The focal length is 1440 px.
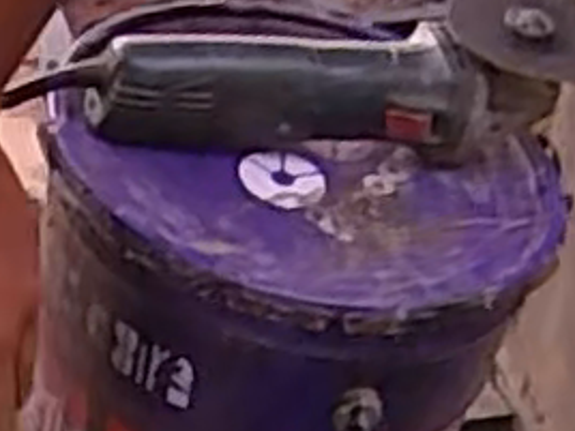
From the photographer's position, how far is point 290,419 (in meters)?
0.77

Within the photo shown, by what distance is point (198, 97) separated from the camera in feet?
2.58

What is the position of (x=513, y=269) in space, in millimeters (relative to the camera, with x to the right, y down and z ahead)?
(121, 29, 764)

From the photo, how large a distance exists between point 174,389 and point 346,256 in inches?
4.50

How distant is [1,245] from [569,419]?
67.3cm

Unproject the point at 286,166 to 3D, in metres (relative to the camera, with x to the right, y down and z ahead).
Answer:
(0.000, -0.028, 0.810)

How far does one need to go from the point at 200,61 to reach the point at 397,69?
0.364 ft

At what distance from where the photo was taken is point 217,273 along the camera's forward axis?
0.71 m

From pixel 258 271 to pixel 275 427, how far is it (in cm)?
9.7

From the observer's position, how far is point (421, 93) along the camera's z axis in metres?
0.81

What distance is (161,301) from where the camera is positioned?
0.74m

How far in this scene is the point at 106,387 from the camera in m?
0.79

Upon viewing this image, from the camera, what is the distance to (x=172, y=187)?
2.531 feet

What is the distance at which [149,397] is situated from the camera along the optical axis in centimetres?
79.0

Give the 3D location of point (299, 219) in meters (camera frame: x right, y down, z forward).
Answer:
(0.006, 0.002, 0.778)

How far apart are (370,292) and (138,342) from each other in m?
0.13

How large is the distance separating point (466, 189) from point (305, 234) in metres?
0.12

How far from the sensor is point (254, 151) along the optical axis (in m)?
0.81
